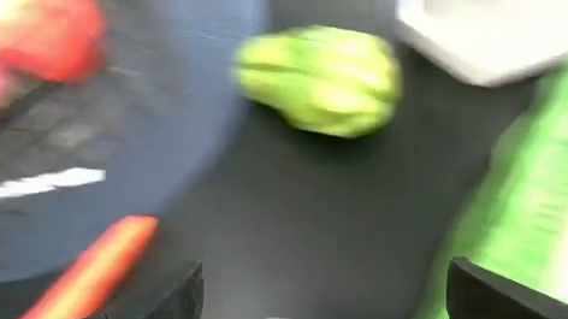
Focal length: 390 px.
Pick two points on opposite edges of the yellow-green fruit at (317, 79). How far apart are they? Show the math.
Real span ≈ 6.5 cm
Edges: (310, 130), (326, 27)
Apparent span = √((326 - 310)² + (130 - 27)²) = 104 px
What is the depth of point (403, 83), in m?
0.274
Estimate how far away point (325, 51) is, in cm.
22.1
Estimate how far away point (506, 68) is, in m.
0.241
